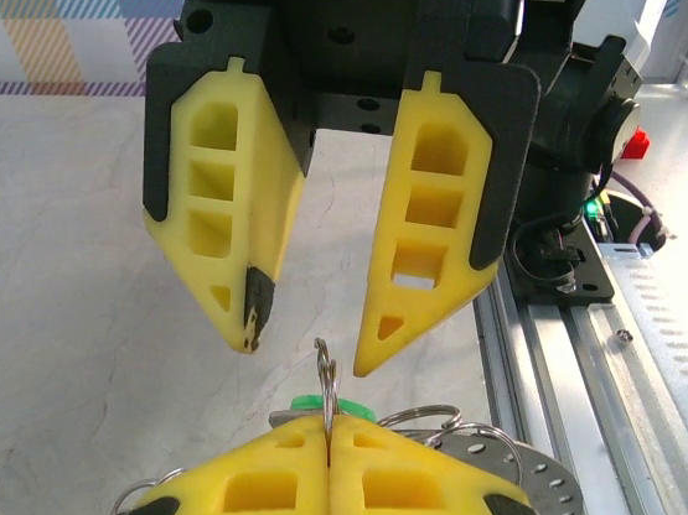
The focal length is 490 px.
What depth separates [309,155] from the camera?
15.6 cm

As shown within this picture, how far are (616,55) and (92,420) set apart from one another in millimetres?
391

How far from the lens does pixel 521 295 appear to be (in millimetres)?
356

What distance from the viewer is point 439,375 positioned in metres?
0.313

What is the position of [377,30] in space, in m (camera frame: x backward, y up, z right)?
(-0.114, 0.053, 0.008)

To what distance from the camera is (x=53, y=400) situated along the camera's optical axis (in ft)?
0.975

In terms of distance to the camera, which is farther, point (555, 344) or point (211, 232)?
point (555, 344)

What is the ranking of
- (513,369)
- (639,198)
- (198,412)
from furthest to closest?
(639,198) → (513,369) → (198,412)

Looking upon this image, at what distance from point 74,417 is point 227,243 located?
24.1 cm

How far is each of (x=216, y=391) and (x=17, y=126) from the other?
478 mm

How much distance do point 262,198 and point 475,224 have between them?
48mm

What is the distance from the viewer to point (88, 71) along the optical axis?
69.2 cm

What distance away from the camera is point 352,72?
133 mm

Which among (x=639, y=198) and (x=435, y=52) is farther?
(x=639, y=198)

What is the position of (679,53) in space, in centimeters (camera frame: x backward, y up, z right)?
(-63.0, 25.9, 42.6)

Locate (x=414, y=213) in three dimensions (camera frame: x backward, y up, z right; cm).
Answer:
(-10.6, 0.9, 1.5)

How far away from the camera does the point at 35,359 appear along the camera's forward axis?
0.321 m

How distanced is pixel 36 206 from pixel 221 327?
0.438m

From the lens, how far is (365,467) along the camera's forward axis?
7.2 centimetres

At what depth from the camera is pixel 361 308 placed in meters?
0.355

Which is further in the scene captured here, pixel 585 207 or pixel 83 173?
pixel 83 173

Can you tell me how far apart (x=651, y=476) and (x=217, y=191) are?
28.0 centimetres

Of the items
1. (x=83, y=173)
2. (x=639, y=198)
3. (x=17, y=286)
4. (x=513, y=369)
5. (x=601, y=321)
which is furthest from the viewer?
(x=83, y=173)
